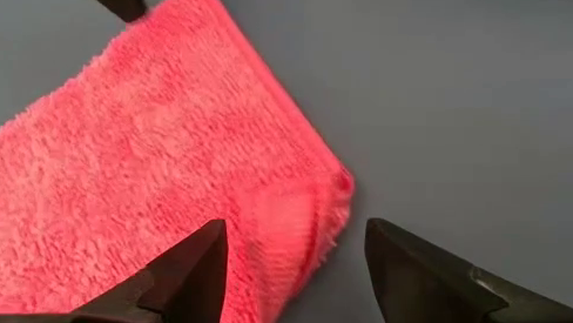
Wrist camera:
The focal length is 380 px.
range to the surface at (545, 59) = 0.124 metres
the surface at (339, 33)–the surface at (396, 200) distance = 0.072 metres
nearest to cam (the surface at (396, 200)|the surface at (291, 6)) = the surface at (396, 200)
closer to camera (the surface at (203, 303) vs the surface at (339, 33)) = the surface at (203, 303)
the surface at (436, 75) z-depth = 0.135 metres
